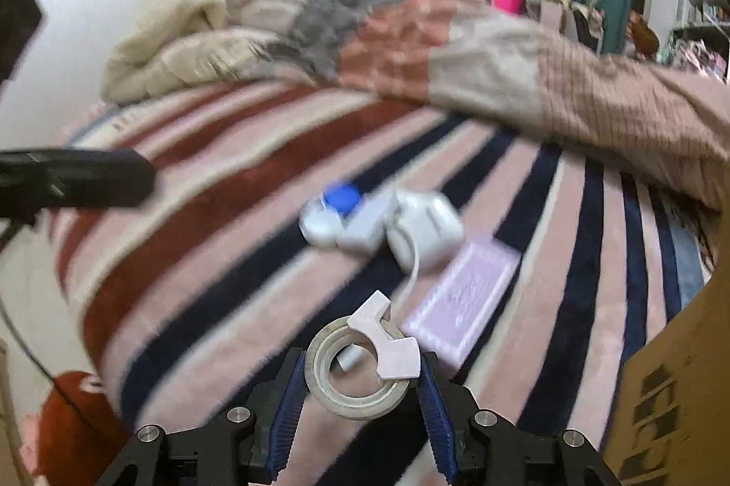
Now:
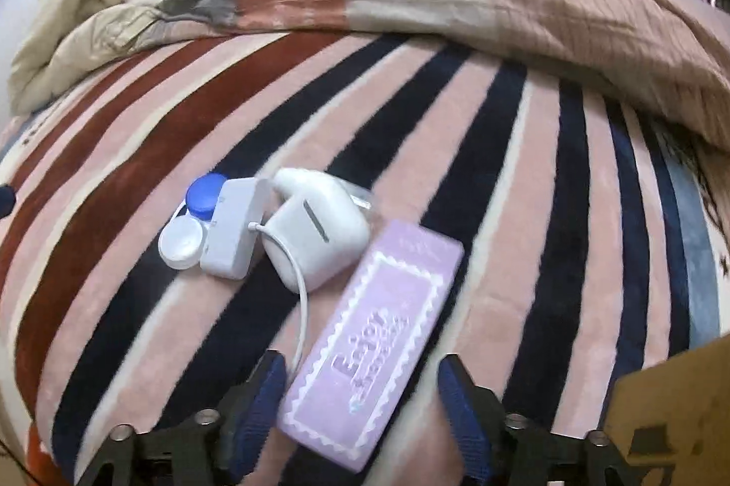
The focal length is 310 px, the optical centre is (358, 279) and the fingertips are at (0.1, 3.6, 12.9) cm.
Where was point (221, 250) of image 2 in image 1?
[360, 233]
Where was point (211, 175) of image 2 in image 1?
[346, 187]
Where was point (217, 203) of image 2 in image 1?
[353, 205]
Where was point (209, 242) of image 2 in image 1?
[346, 228]
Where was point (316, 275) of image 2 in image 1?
[427, 258]
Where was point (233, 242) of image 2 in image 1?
[367, 230]
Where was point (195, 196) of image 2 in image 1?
[334, 197]
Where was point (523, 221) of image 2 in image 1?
[556, 250]
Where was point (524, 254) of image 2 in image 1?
[557, 270]
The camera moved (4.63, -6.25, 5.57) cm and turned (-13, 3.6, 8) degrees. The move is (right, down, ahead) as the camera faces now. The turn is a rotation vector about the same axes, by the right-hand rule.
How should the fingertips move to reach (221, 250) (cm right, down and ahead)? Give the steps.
Same point in image 1: (360, 233)
Lens distortion: too large to triangulate
Estimated depth ~ 14.3 cm
Right of the camera ~ -6.8 cm
Down from the camera ~ -1.4 cm
Offset = (right, down, depth) - fingertips = (-6.8, -1.4, 14.3) - (0.1, 3.6, 12.9) = (-6.9, -5.0, 1.4) cm
If I closed now, would that point be between the fingertips? no
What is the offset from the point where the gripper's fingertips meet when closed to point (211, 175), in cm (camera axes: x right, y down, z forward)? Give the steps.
Same point in image 1: (346, 187)
Lens distortion: too large to triangulate
Estimated depth ~ 16.1 cm
Right of the camera ~ -8.7 cm
Down from the camera ~ -6.2 cm
Offset = (right, down, depth) - fingertips = (-8.7, -6.2, 16.1) - (0.1, 3.6, 12.9) = (-8.8, -9.8, 3.2) cm
If I closed now, would that point be between the fingertips? no
